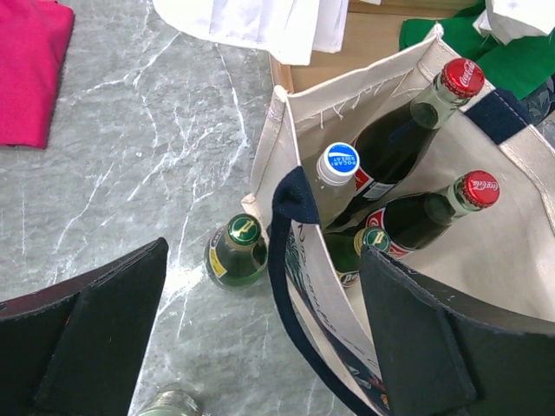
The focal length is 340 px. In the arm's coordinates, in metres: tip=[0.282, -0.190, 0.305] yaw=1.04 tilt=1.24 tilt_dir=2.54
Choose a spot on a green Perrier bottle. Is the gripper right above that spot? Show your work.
Green Perrier bottle: at (236, 253)
Going straight down, the gripper lands at: (223, 303)
Offset right in the image ≈ -0.001 m
Offset up in the image ≈ 0.029 m
Image right, in the arm's axes = (cos(yaw), sin(yaw)) = (cos(1.04), sin(1.04)) = (0.506, 0.862)
Image up, in the arm's axes = (-sin(yaw), cos(yaw)) = (-0.862, 0.506)
Move = offset right × image right + offset up × image up = -0.001 × (0.506, 0.862) + 0.029 × (-0.862, 0.506) = (-0.026, 0.014) m
Target = tip + move = (0.282, -0.190) + (-0.026, 0.014) = (0.256, -0.176) m
Distance to move = √((-0.026)² + 0.014²) = 0.030 m
Lined up (within 0.02 m)? 0.030 ≥ 0.02, so no
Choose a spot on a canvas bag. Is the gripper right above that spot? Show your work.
Canvas bag: at (499, 244)
Going straight down, the gripper lands at: (223, 303)
Offset right in the image ≈ 0.237 m
Offset up in the image ≈ 0.044 m
Image right, in the arm's axes = (cos(yaw), sin(yaw)) = (cos(1.04), sin(1.04)) = (0.506, 0.862)
Image up, in the arm's axes = (-sin(yaw), cos(yaw)) = (-0.862, 0.506)
Move = offset right × image right + offset up × image up = 0.237 × (0.506, 0.862) + 0.044 × (-0.862, 0.506) = (0.082, 0.227) m
Target = tip + move = (0.282, -0.190) + (0.082, 0.227) = (0.364, 0.037) m
Distance to move = √(0.082² + 0.227²) = 0.241 m
Lined up (within 0.02 m)? 0.241 ≥ 0.02, so no
